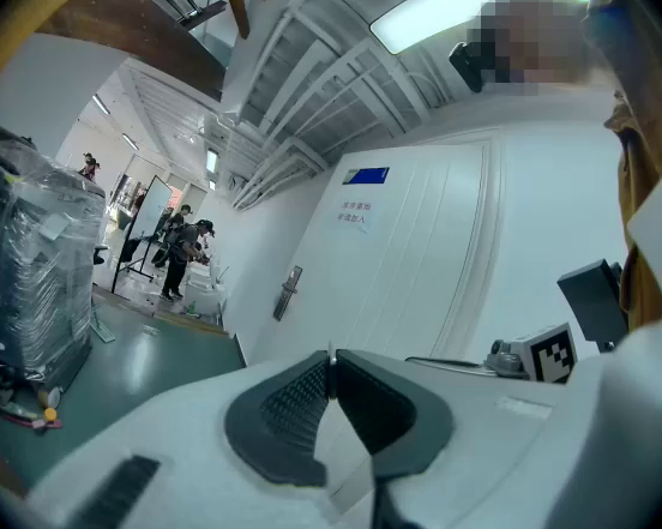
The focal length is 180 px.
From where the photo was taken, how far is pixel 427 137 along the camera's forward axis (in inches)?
37.30

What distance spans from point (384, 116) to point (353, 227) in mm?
868

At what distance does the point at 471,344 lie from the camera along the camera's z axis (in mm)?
485

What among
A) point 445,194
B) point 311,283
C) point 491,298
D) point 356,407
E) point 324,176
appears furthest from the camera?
point 324,176

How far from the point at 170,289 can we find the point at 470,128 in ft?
12.361

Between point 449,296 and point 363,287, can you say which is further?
point 363,287

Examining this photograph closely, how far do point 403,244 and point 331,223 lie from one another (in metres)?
0.435

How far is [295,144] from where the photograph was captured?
1538mm

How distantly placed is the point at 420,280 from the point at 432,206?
33.2 centimetres

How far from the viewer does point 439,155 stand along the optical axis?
0.770 m

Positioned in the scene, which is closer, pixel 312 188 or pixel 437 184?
pixel 437 184

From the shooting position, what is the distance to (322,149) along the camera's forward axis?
171.7 centimetres

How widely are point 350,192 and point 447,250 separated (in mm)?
618

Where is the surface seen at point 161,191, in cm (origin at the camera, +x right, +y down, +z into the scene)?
(-217.9, -95.7, 170.5)

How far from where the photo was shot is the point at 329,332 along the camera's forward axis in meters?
0.804

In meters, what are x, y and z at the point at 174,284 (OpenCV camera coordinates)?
(-2.355, 0.308, 2.193)

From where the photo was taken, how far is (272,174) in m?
2.240

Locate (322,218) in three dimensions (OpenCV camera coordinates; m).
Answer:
(-0.054, -0.277, 1.075)

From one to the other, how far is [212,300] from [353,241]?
2725 mm

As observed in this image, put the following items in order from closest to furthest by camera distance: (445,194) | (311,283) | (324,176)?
1. (445,194)
2. (311,283)
3. (324,176)

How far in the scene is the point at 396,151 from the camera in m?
0.925

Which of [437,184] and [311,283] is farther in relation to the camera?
[311,283]

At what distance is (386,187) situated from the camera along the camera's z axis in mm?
882
